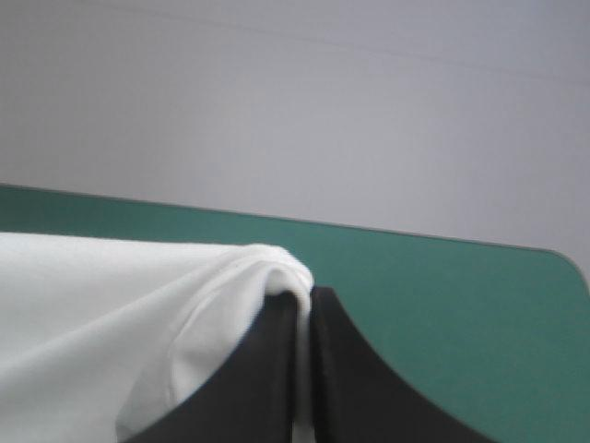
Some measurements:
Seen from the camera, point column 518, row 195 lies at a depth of 58.9 centimetres.
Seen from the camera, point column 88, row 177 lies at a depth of 48.3 centimetres.
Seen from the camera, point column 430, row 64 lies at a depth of 73.1 centimetres.
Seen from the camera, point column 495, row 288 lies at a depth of 49.3 centimetres.
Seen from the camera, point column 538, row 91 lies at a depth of 73.8 centimetres.
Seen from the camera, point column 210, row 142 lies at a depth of 54.3 centimetres.
